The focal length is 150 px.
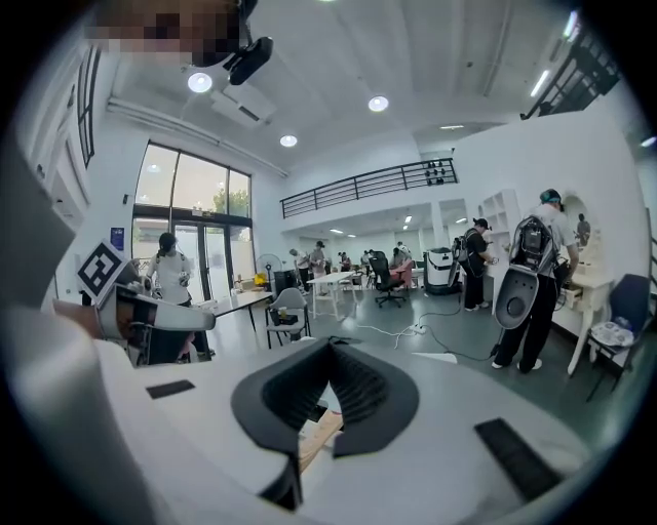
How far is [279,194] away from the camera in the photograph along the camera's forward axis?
5617 mm

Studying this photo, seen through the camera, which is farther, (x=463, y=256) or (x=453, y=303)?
(x=453, y=303)

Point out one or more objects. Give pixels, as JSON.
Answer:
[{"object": "handle", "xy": [318, 436]}]

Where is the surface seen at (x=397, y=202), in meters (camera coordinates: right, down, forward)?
(1.888, -1.572, 3.954)

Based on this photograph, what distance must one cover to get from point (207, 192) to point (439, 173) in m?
6.54

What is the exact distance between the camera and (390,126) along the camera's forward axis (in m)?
3.65

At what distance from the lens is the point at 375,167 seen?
4186 millimetres

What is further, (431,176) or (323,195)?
(323,195)

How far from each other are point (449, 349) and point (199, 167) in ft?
21.01

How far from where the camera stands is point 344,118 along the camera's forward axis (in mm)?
3505

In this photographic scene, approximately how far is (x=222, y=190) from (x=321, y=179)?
10.537ft

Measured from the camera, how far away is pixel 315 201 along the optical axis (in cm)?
505.3

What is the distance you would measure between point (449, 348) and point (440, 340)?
170 mm

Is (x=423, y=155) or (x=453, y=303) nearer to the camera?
(x=453, y=303)

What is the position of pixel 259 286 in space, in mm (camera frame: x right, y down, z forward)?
(-2144, 840, 4443)

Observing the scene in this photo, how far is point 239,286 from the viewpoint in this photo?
4.10 m

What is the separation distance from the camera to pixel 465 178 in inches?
102.48

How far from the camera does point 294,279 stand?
461.9 centimetres
